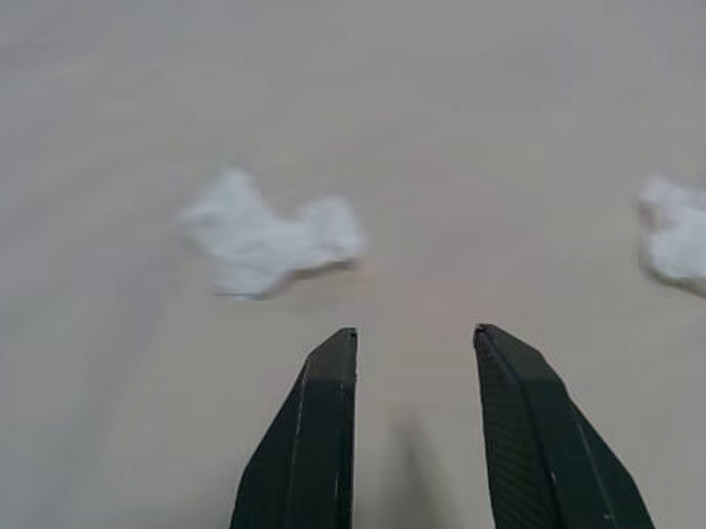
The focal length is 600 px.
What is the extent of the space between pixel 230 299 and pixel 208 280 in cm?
1.3

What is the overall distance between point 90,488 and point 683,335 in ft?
0.667

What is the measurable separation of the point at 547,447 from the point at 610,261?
0.598ft

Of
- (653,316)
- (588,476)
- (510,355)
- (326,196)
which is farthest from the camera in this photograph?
(326,196)

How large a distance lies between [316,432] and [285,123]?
0.250 m

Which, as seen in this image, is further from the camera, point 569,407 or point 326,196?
point 326,196

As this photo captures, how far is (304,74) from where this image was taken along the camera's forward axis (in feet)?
1.119

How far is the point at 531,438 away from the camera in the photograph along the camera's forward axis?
0.076 meters

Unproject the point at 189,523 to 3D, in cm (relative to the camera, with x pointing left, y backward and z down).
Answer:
(4.7, -17.2, 7.5)

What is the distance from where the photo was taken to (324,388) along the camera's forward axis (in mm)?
83

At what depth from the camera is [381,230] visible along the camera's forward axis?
24.8 cm

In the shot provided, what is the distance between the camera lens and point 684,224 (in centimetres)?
24.8

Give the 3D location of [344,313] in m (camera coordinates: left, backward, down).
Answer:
(0.003, -0.219, 0.018)

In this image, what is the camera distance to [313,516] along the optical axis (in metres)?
0.066

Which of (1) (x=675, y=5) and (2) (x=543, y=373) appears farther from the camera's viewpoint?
(1) (x=675, y=5)

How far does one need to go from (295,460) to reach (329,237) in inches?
6.65

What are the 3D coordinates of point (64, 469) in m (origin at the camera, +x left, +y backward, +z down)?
(0.088, -0.184, 0.063)

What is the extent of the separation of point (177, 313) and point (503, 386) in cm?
15.8

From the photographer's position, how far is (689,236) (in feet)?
0.793

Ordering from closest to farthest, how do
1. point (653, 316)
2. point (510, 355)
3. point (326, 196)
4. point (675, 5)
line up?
point (510, 355) → point (653, 316) → point (326, 196) → point (675, 5)

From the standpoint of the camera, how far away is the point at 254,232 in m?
0.237

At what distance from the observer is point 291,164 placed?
11.01 inches

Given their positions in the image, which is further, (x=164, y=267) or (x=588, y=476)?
(x=164, y=267)
